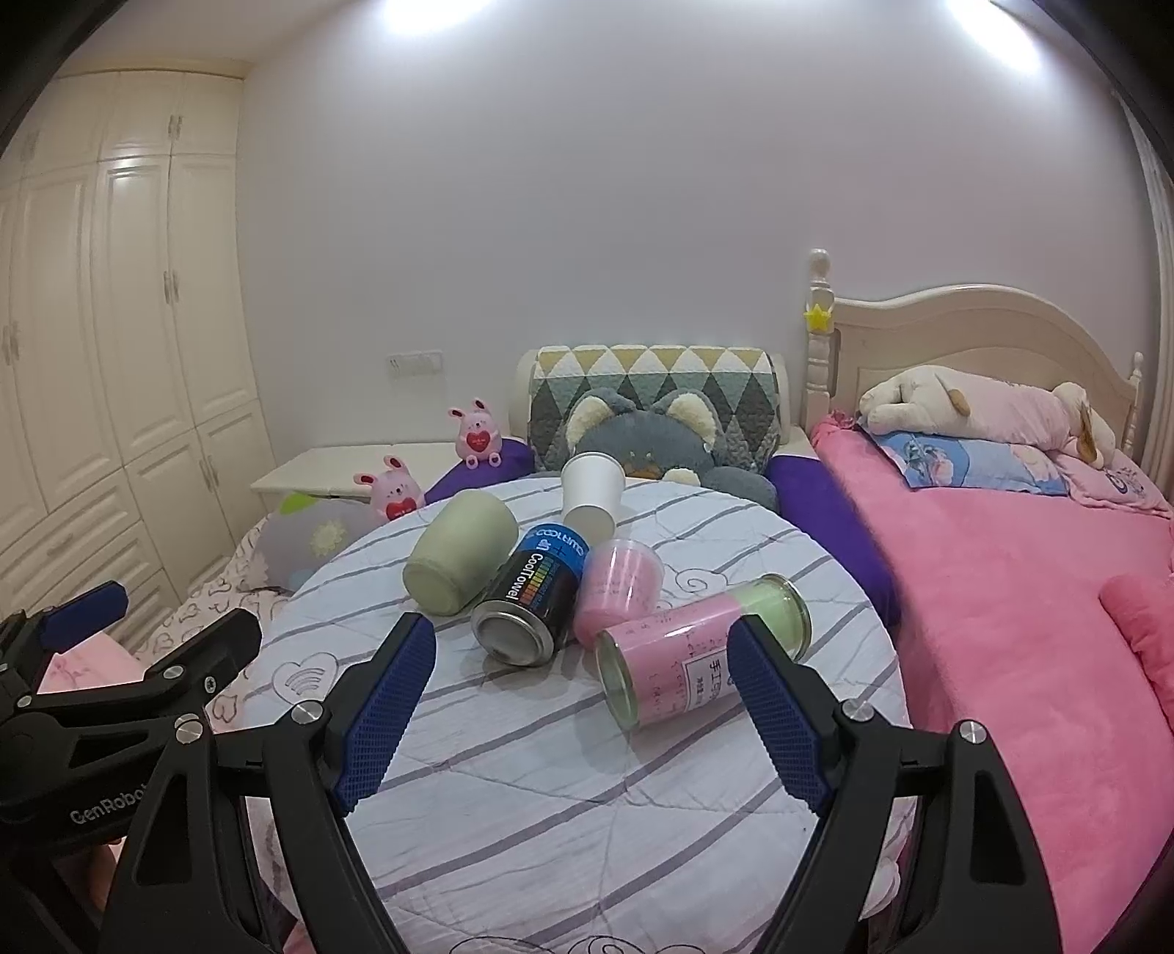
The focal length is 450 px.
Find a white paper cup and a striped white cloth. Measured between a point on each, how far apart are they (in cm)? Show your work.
White paper cup: at (591, 492), depth ≈ 45.4 cm
Striped white cloth: at (551, 793), depth ≈ 22.1 cm
Gap across the image ≈ 17.9 cm
Depth gap = 45.4 - 22.1 = 23.3 cm
Distance = √(gap across the image² + depth gap²) = √(17.9² + 23.3²) = 29.4 cm
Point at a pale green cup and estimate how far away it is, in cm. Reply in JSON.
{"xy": [459, 562], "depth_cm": 36.3}
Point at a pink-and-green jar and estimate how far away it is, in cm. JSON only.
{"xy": [698, 654], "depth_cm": 24.5}
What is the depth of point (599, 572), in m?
0.332
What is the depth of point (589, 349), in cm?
123.5
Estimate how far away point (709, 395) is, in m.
1.086
